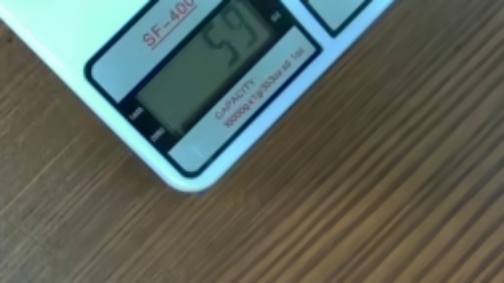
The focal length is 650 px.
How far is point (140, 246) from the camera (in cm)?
24.5
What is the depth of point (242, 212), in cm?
25.0
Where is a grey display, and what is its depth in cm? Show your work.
Location: (214, 56)
Endpoints: (155, 118), (256, 13)
Span in the image = √((256 - 155)² + (118 - 13)²) = 146 px
True span ≈ 5.1 cm
Distance from the camera = focal length × true span / span in the image = 650 × 5.1 / 146 = 22.7 cm
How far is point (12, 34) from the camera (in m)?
0.236
